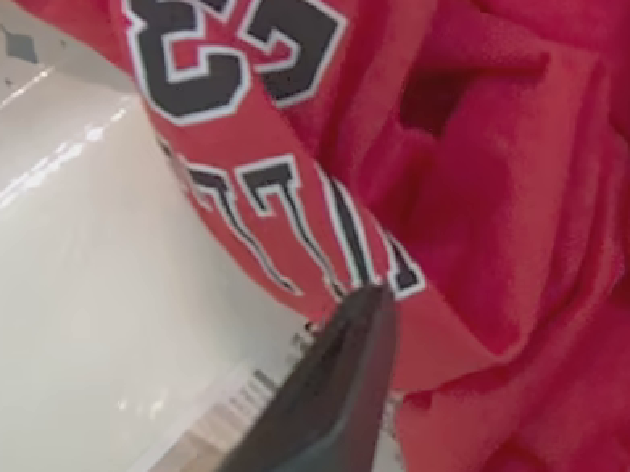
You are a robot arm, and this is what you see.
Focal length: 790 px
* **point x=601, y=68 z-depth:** 5.1 in
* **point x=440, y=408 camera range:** 5.9 in
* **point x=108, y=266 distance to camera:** 7.6 in
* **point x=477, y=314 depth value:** 5.1 in
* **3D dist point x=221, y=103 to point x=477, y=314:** 2.0 in
